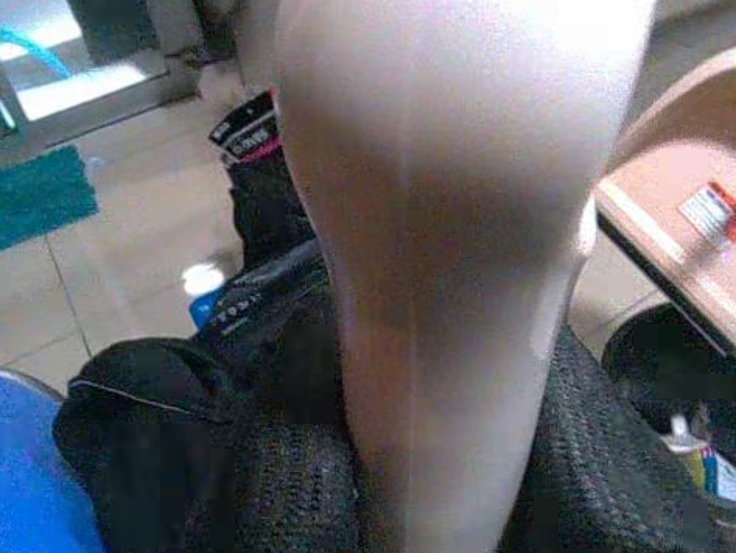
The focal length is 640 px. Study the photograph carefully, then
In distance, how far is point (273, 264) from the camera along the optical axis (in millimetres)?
816

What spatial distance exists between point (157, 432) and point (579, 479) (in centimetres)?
54.2

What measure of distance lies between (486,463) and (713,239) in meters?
0.658

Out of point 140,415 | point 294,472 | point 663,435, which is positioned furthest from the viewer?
point 663,435

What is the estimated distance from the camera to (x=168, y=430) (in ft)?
1.790

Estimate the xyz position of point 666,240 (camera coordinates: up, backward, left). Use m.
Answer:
(0.036, -0.641, -0.301)

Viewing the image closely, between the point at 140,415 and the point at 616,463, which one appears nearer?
the point at 616,463

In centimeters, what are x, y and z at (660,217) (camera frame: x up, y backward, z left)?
(6.0, -65.0, -29.9)

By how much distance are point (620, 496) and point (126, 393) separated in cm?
57.6

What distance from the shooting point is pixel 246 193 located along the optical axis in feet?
2.960

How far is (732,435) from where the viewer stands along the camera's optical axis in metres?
0.771

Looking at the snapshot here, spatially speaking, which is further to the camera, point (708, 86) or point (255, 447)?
point (708, 86)

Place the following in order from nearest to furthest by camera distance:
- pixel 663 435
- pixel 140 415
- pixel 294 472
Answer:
pixel 294 472
pixel 140 415
pixel 663 435

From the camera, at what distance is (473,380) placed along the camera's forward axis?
54mm

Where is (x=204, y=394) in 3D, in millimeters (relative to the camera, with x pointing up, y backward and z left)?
(-107, -574, 148)

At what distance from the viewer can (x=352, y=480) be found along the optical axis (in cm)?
6.1

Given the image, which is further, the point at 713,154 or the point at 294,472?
the point at 713,154

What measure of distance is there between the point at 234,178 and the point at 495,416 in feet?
2.982

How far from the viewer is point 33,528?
500mm

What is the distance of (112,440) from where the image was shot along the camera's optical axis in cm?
55.9

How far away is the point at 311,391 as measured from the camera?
62mm

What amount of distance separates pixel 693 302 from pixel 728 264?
0.167ft

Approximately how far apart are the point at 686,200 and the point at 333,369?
670mm
